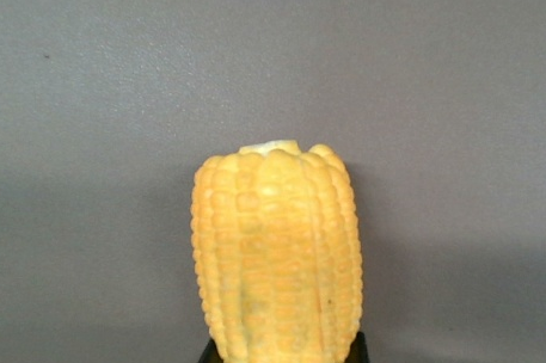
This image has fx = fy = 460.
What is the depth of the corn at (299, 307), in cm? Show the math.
Real size ≈ 4.6 cm
Edge pixels: (206, 319), (361, 300)
Apparent size = sqrt((361 - 206)^2 + (319 - 300)^2) = 156 px
Distance from the camera = focal length * real size / apparent size = 460 * 4.6 / 156 = 13.6 cm
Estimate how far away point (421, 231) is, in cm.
16.9
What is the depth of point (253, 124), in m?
0.17
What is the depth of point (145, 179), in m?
0.17
